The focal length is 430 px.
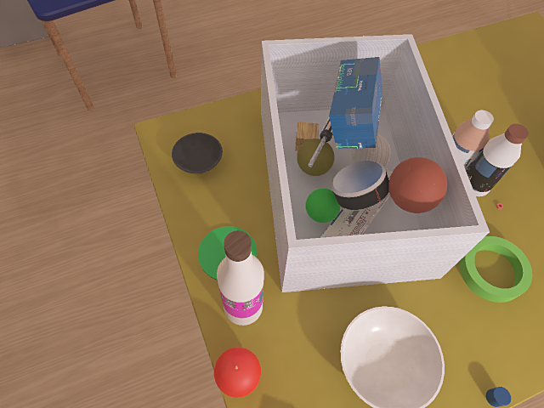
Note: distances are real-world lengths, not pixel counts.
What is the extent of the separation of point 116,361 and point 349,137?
1.058 meters

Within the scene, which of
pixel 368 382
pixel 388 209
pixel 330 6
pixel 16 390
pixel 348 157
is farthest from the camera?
pixel 330 6

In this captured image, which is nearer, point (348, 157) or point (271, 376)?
point (271, 376)

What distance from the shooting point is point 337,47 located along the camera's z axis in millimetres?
736

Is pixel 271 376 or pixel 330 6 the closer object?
pixel 271 376

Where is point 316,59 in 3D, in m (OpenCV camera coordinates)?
(0.078, -0.252, 0.756)

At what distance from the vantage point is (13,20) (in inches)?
74.67

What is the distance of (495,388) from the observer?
597 millimetres

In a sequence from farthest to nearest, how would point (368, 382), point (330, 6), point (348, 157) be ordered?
point (330, 6)
point (348, 157)
point (368, 382)

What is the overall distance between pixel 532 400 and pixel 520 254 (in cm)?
86.7

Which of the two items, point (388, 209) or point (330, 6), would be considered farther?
point (330, 6)

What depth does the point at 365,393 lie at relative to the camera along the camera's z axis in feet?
1.942

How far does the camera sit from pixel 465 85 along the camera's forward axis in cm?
92.2

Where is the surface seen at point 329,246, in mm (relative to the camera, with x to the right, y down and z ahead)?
(72, 54, 543)

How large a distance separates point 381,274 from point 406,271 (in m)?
0.039

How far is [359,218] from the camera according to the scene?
2.306 feet

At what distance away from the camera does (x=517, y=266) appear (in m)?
0.702

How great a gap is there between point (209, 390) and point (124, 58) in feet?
4.860

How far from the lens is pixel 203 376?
129.8 centimetres

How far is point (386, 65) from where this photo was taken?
0.784 m

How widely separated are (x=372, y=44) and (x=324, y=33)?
1466mm

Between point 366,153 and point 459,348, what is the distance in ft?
1.083

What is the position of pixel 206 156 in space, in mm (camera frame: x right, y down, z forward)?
(-121, -88, 803)
